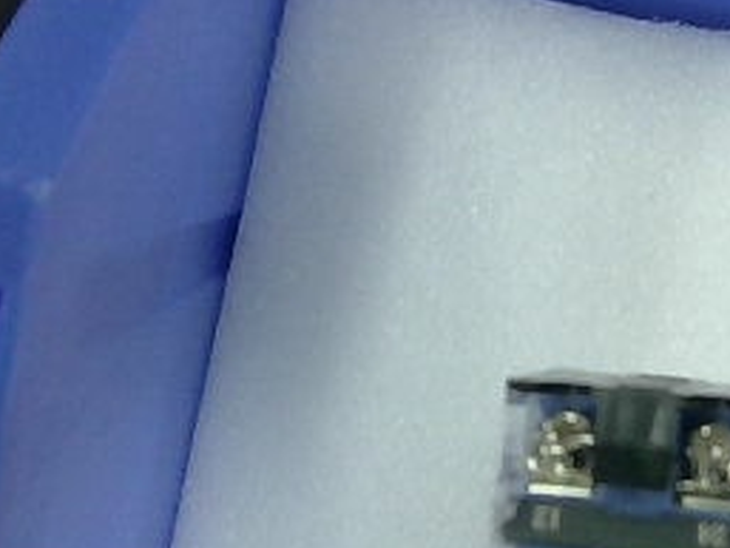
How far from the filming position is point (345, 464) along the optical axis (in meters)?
0.259

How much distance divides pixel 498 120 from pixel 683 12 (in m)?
0.040

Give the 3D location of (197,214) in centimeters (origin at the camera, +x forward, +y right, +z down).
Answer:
(21.9, -2.7, -1.0)

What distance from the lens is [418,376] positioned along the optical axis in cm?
25.6

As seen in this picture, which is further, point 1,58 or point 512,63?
point 512,63

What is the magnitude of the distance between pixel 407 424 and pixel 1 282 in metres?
0.125

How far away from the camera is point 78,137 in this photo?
151 mm

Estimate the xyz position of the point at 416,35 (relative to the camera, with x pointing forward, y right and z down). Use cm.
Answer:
(24.8, 1.0, -4.4)

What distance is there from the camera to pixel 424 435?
258 millimetres

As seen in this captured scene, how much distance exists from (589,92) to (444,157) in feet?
0.098

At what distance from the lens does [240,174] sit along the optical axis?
24.4 cm

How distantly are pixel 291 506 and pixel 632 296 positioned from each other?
78 mm

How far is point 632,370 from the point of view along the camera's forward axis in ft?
0.832

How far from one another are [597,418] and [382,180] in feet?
0.352

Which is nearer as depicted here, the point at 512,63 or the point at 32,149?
the point at 32,149

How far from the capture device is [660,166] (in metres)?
0.248

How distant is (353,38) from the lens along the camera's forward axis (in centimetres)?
24.9

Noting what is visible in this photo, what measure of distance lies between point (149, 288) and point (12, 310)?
0.184ft

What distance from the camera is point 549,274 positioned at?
25.2 cm

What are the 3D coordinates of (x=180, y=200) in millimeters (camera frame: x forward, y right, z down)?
(206, -28, -11)
